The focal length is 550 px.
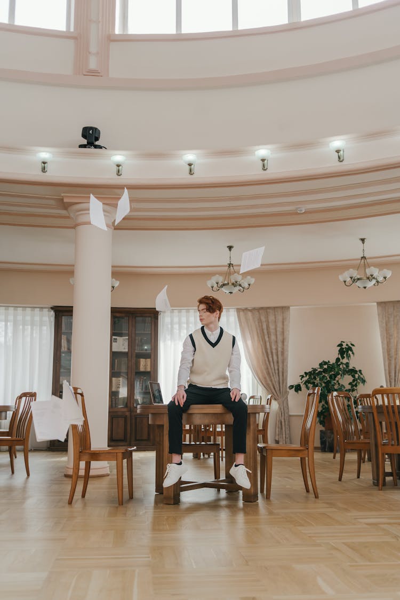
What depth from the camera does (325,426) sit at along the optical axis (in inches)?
356

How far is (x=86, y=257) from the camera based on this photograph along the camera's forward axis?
5.94m

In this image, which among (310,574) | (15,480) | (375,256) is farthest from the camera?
(375,256)

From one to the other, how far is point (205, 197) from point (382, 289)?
15.0 ft

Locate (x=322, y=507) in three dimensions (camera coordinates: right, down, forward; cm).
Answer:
(86, 146, 386)

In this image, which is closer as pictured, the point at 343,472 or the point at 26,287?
the point at 343,472

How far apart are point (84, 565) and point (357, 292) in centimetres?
782

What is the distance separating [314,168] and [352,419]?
2.68 metres

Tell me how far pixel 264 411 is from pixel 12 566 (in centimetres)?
223

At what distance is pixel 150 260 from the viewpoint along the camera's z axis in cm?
917

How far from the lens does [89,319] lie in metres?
5.85

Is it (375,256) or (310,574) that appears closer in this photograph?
(310,574)

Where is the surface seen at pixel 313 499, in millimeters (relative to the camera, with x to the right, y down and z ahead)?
(869, 1525, 4203)

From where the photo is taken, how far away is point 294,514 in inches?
142

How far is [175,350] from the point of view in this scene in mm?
10125

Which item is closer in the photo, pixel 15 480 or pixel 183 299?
pixel 15 480

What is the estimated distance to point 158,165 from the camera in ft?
19.4

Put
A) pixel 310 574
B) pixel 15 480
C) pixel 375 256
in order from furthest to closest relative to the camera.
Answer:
pixel 375 256
pixel 15 480
pixel 310 574

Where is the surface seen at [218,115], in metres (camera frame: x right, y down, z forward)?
(0.20, -1.97, 5.88)

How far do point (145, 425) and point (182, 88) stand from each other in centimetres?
572

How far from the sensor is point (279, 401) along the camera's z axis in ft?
31.8

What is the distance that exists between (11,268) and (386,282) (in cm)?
645

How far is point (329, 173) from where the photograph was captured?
17.9 ft
